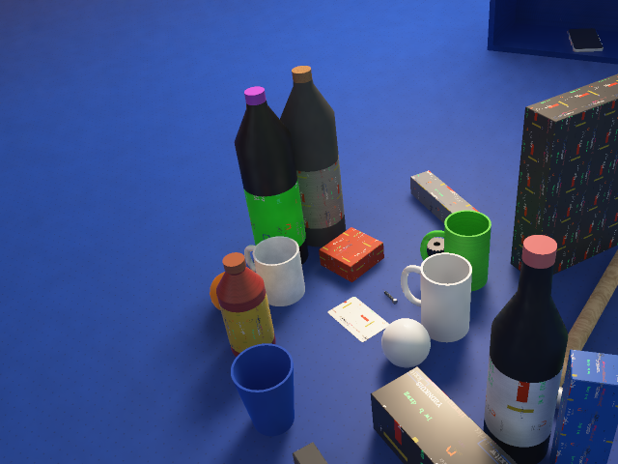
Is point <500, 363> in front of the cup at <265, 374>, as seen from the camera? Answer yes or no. Yes.
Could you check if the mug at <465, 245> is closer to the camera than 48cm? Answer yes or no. No.
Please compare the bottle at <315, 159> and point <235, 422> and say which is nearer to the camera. Point <235, 422>.
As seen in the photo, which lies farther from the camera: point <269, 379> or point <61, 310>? Point <61, 310>.
